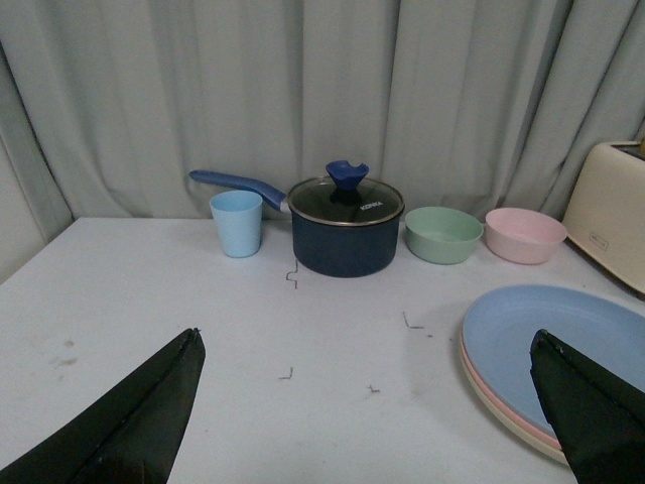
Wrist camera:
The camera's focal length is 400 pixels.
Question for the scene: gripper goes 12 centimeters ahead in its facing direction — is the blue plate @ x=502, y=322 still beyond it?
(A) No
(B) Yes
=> B
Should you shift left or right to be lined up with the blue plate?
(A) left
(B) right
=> B
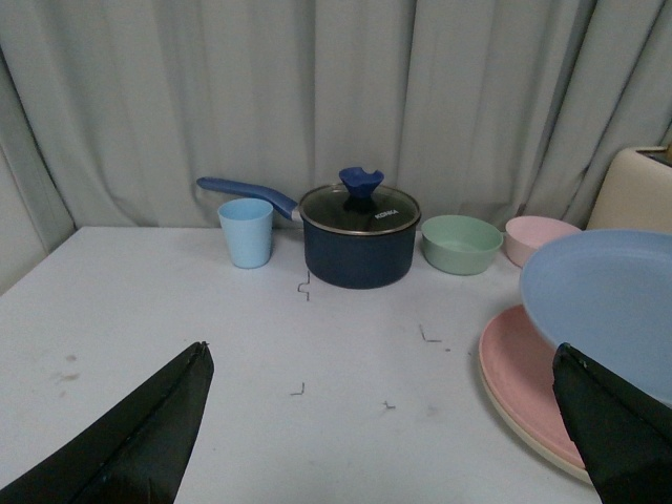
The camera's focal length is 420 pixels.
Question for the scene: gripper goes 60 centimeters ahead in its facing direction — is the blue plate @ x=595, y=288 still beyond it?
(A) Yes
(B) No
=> B
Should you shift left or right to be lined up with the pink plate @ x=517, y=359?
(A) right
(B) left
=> A
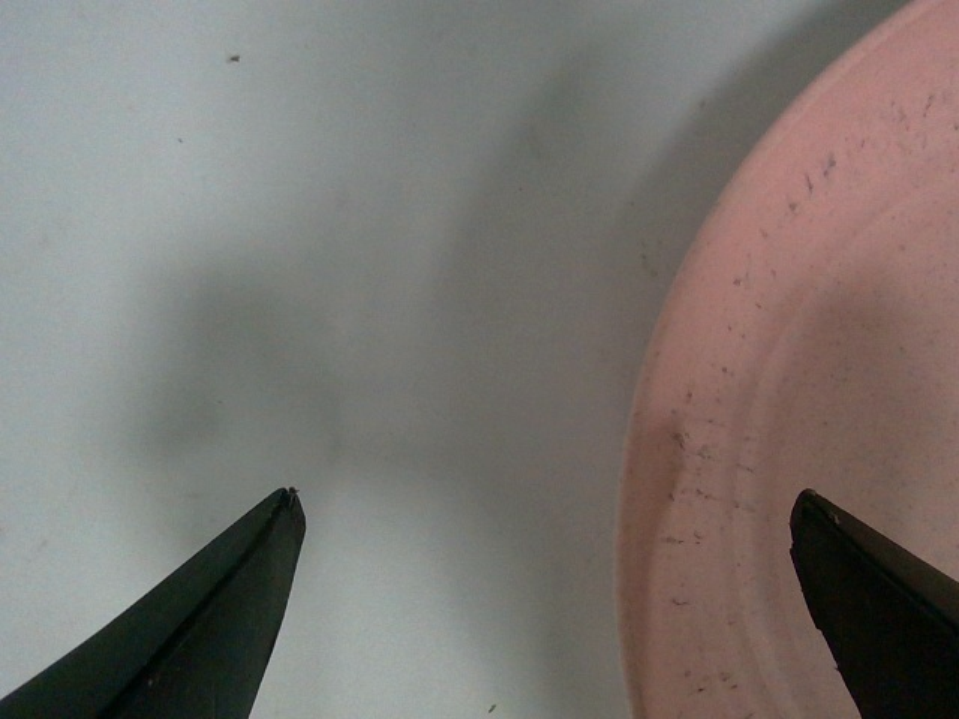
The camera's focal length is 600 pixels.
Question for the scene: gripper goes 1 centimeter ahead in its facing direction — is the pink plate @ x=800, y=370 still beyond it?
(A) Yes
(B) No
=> A
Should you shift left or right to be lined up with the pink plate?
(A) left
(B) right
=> B
